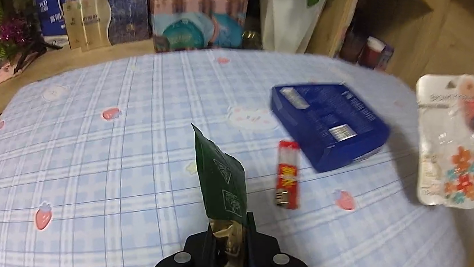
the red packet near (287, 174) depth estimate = 211mm
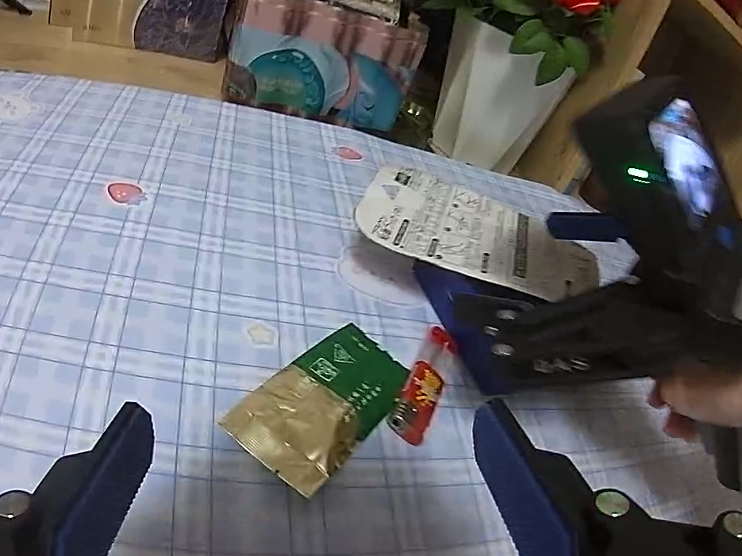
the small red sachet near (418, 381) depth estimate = 263mm
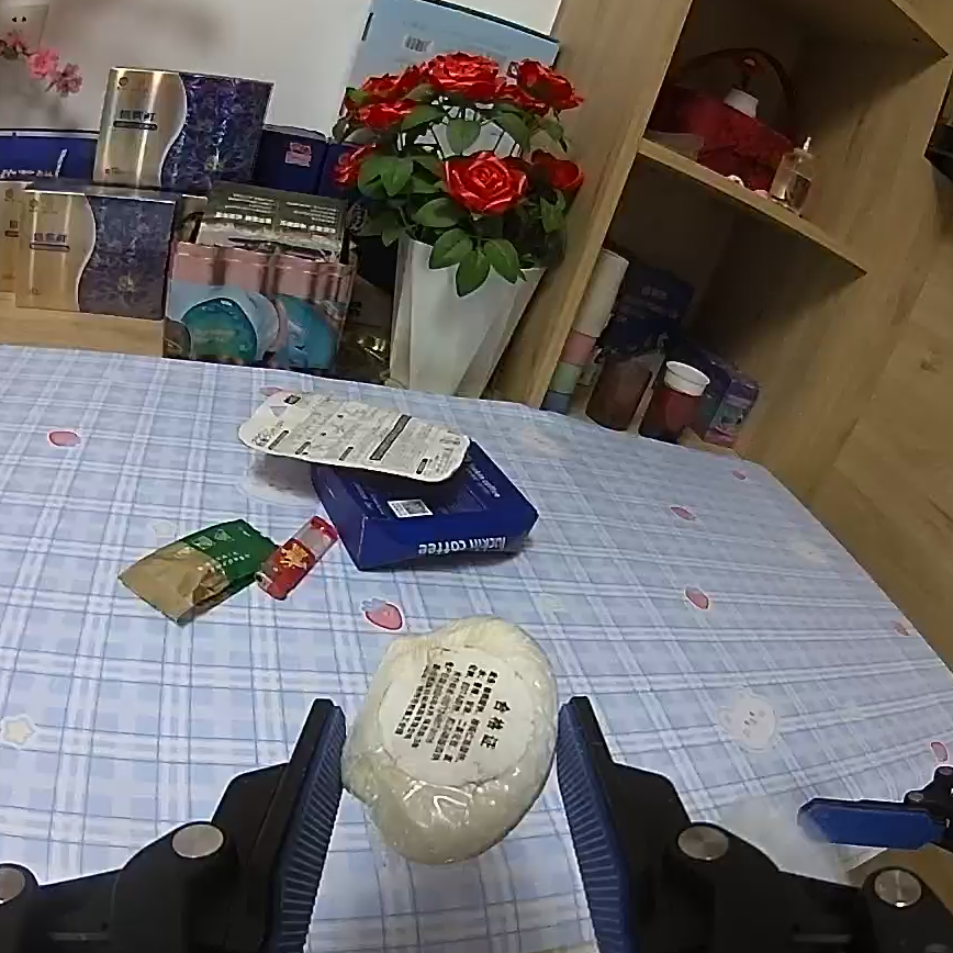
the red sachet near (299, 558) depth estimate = 444mm
